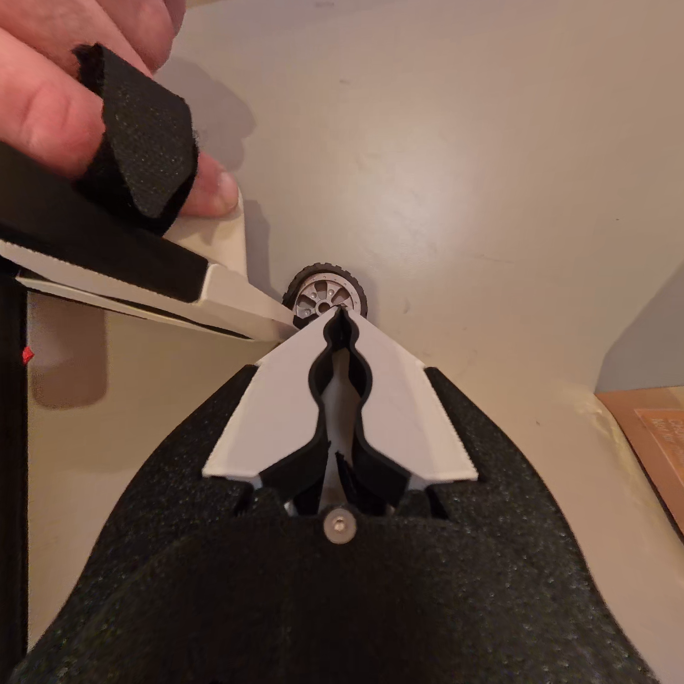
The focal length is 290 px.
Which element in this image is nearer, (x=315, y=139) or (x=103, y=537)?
(x=103, y=537)

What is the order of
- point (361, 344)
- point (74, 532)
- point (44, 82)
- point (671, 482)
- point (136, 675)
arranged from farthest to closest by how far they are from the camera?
point (74, 532), point (671, 482), point (361, 344), point (44, 82), point (136, 675)

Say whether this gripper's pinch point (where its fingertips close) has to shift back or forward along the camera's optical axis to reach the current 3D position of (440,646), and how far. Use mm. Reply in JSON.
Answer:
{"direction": "back", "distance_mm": 114}

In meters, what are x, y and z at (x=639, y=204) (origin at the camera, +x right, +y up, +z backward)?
(0.159, 0.073, -0.153)

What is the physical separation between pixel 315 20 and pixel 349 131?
2.98 inches

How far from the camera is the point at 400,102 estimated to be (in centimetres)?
16.6

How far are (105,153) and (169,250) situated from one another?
23 millimetres

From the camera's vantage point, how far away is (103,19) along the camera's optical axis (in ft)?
0.225

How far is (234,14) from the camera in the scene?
177mm

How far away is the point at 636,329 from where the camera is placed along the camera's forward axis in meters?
0.148

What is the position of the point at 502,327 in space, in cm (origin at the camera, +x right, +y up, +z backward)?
(8.5, 0.8, -15.2)

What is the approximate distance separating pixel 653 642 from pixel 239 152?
32.7cm

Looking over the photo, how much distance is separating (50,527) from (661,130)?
0.395m

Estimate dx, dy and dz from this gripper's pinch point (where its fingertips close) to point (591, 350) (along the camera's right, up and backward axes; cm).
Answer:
(12.8, -1.9, 0.4)

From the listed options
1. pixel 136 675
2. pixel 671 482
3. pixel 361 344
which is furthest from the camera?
pixel 671 482

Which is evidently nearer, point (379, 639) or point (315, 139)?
point (379, 639)

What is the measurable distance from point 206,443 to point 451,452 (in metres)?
0.059

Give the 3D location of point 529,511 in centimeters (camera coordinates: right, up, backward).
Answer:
(3.8, -3.4, -5.8)

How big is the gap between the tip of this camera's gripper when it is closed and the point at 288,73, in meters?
0.150

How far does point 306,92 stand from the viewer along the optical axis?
170 millimetres

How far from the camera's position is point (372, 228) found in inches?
6.33

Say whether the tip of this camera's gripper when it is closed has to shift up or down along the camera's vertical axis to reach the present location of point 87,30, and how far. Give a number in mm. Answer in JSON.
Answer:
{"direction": "up", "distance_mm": 56}

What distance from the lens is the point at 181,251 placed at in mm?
82

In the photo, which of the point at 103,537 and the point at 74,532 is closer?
the point at 103,537

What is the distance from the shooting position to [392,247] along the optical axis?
0.159 metres

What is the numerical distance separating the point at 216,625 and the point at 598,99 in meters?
0.265

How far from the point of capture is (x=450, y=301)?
0.507 ft
